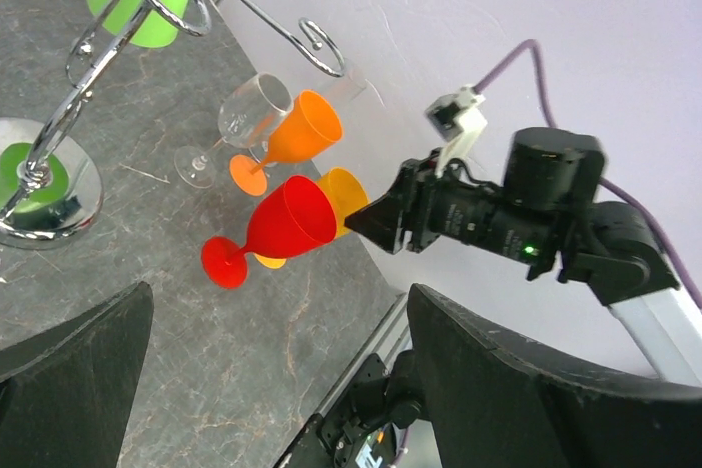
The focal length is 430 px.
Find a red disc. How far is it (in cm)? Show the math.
Pixel: (223, 259)
Edges: (205, 243), (243, 281)
Apparent span = √((243 - 205)² + (281 - 243)²) = 54 px
Actual span ≈ 7.4 cm
Distance from the camera = focal length × actual span / apparent span = 430 × 7.4 / 54 = 58.9 cm
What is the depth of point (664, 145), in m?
0.595
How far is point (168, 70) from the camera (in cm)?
67.0
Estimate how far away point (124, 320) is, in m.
0.121
